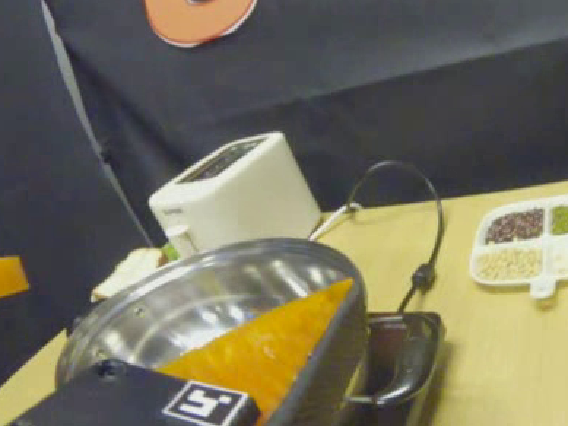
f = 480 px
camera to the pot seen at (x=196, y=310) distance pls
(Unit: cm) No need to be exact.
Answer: approx. 45 cm
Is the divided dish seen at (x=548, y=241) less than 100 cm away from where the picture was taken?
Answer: yes
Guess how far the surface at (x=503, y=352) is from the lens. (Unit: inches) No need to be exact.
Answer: approx. 14 in
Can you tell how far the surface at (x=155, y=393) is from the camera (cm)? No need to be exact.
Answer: approx. 9 cm
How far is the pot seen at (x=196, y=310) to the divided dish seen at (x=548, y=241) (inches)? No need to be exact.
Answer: approx. 14 in
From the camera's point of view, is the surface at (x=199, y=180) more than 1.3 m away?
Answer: no
